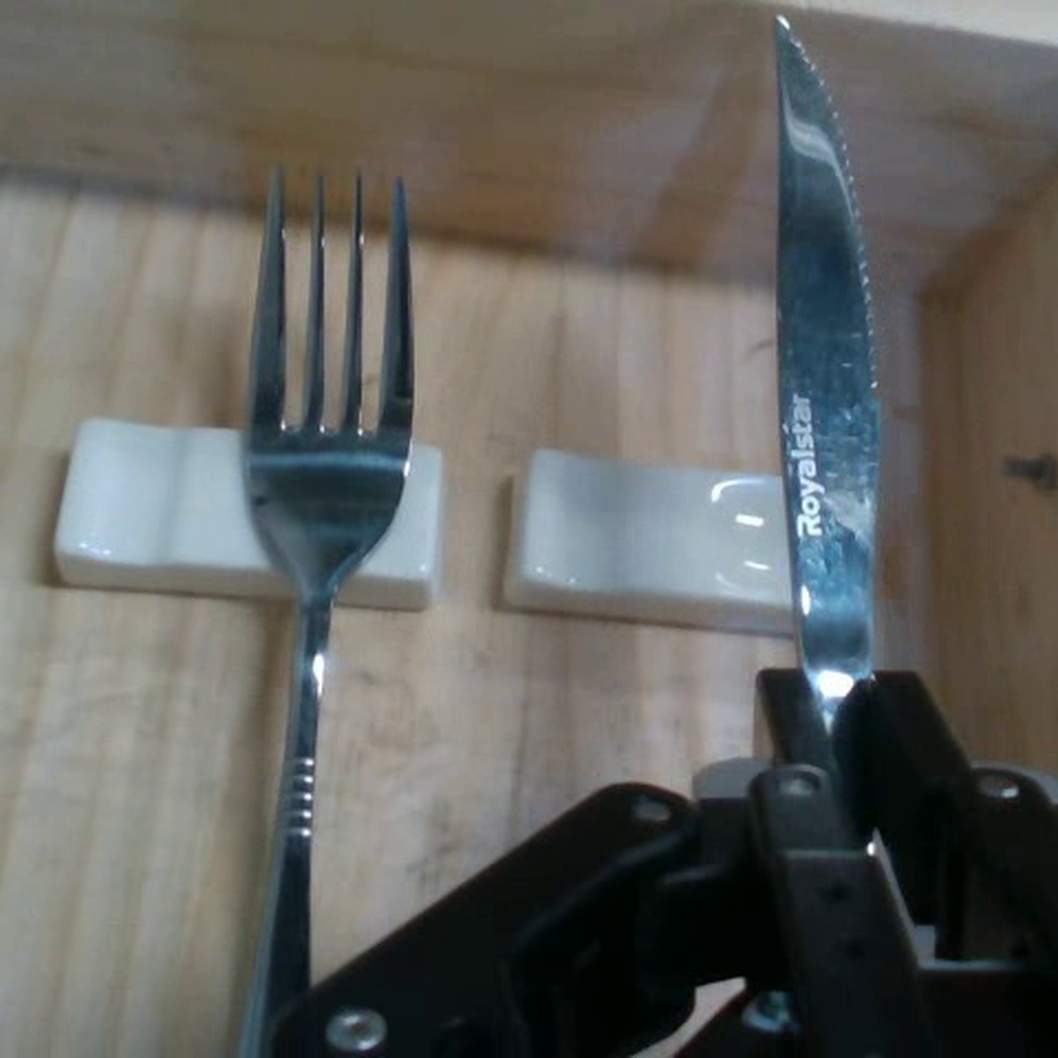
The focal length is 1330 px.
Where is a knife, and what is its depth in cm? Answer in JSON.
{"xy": [825, 417], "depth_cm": 19.0}
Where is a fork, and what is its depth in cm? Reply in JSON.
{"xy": [322, 508], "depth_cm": 26.1}
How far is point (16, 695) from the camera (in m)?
0.26
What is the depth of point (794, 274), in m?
0.20
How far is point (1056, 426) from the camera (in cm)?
26.7
